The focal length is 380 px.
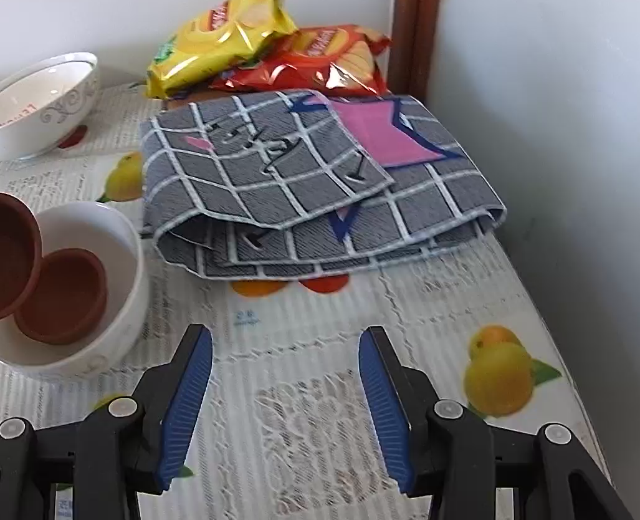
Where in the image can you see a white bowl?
(119, 312)

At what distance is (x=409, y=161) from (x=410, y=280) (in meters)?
0.097

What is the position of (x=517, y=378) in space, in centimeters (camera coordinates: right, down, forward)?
(13.2, 7.9, 22.3)

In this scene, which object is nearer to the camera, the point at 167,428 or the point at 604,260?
the point at 167,428

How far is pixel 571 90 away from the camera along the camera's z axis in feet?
0.974

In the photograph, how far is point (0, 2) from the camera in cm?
29.9

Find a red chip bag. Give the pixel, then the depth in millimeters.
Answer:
[310, 63], 362 millimeters

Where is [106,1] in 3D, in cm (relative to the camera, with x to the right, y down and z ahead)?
(-28.1, -34.8, 37.1)

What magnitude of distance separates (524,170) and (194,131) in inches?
14.32

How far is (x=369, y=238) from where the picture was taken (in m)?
0.265

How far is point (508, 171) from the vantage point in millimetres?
428

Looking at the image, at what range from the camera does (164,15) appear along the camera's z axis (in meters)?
0.416

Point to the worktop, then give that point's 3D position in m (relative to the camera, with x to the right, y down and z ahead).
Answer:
(315, 406), at (-0.002, 0.085, 0.212)

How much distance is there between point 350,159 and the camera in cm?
29.8

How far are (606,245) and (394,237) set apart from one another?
0.237 m

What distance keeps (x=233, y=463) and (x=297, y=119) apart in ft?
0.870

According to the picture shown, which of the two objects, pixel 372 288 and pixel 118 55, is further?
pixel 118 55

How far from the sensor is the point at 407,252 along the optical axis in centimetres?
27.0

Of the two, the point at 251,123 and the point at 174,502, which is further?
the point at 251,123

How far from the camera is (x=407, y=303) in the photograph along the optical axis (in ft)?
0.847

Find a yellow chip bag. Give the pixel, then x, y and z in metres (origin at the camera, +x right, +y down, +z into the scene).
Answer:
(225,32), at (-0.095, -0.237, 0.341)

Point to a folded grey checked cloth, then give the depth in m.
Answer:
[310, 181], 0.288 m
